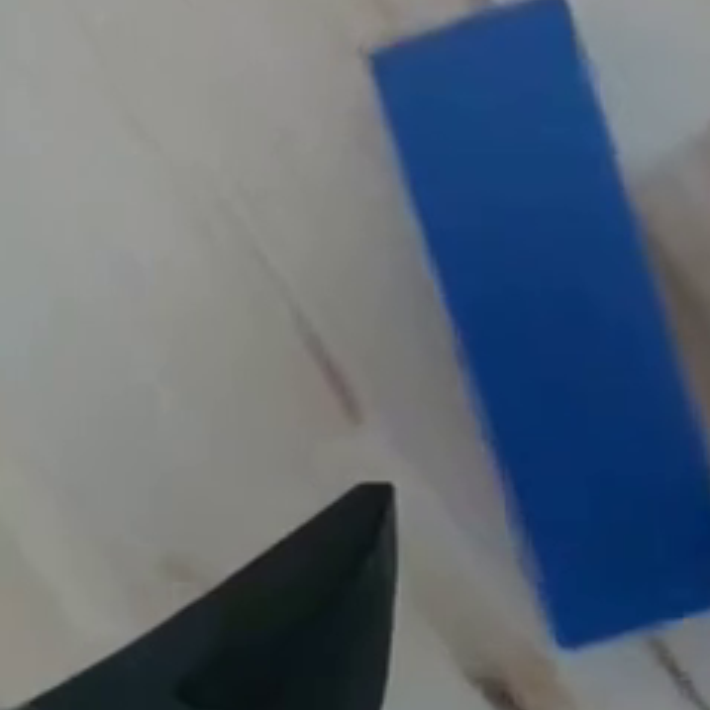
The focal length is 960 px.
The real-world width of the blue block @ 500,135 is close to 2.2 cm.
